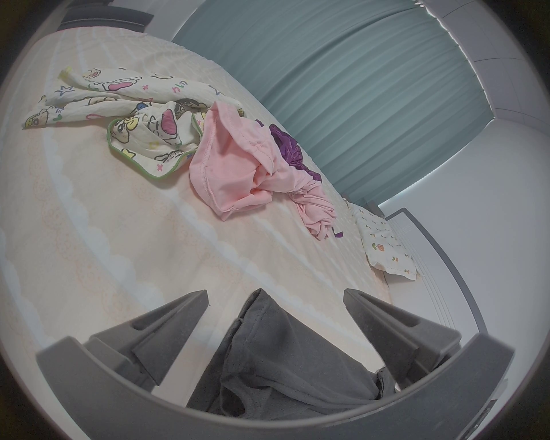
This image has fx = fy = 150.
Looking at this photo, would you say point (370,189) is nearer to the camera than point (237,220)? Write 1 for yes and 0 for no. 0
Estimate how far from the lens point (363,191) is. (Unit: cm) 147.0
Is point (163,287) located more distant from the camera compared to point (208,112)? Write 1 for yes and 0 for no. 0
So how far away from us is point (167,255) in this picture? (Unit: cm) 10.0
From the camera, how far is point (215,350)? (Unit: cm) 8.6
